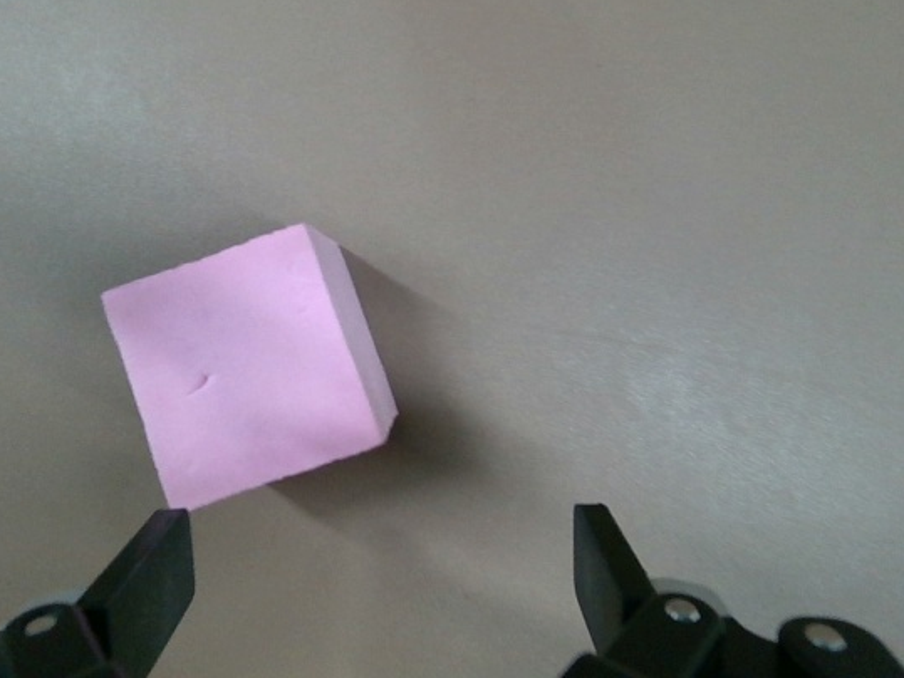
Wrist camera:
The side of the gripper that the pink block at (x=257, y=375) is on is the left.
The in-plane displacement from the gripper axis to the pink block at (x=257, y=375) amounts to 0.034 m left and 0.033 m up.
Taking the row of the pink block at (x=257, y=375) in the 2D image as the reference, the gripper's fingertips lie below it.
